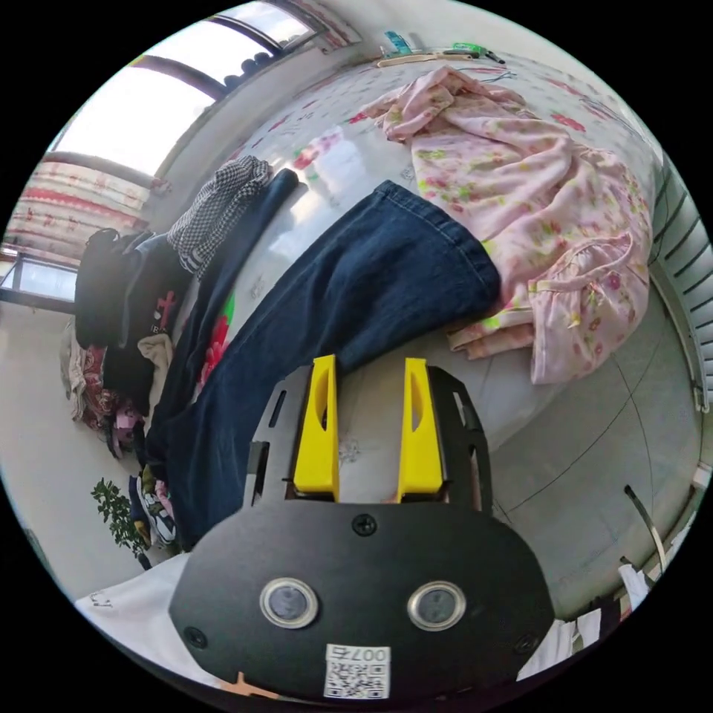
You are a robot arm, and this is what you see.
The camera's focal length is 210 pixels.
For the point at 365,405 and the bed located at 475,386, which is farther from the camera?

point at 365,405

For the point at 494,332 and the point at 191,368, which is farther from the camera?

point at 191,368

For the point at 435,191 and the point at 211,216, which is farther from the camera?

point at 211,216

For the point at 366,554 and the point at 230,339, which is farther from the camera?

point at 230,339

how far is the point at 191,368 from the point at 494,332 in real life
In mm, please. A rough figure will do. Number only.

585

